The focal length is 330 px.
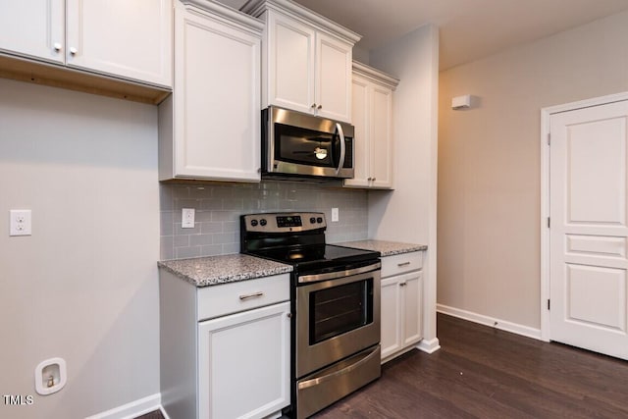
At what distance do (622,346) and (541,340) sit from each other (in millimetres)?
551

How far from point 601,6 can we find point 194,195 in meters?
3.31

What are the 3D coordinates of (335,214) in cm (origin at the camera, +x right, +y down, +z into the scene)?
(19, 4, 295)

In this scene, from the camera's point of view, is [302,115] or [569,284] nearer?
[302,115]

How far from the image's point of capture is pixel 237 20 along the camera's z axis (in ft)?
6.34

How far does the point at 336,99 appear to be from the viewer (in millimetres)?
2393

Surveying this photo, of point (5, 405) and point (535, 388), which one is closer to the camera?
point (5, 405)

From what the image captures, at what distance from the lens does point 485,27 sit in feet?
9.19

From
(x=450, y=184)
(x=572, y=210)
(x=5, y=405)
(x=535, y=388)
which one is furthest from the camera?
(x=450, y=184)

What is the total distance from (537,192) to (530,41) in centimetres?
140

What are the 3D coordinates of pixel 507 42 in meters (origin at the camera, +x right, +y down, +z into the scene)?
(1.81, -1.56, 3.06)

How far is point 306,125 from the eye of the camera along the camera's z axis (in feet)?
7.14

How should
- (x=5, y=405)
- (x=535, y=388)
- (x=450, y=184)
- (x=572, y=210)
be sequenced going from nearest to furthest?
1. (x=5, y=405)
2. (x=535, y=388)
3. (x=572, y=210)
4. (x=450, y=184)

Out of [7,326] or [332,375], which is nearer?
[7,326]

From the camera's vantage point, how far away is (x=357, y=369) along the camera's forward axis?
2.15 meters

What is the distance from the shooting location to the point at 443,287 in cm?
373

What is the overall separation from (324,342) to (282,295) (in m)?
0.43

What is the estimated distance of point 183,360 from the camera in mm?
1677

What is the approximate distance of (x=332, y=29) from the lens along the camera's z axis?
2.32 meters

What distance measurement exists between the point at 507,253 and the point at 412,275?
1247 millimetres

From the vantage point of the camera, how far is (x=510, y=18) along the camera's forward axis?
265 centimetres

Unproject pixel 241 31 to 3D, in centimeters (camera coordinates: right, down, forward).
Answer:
(-43, -106, 196)

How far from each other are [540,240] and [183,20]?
331 cm
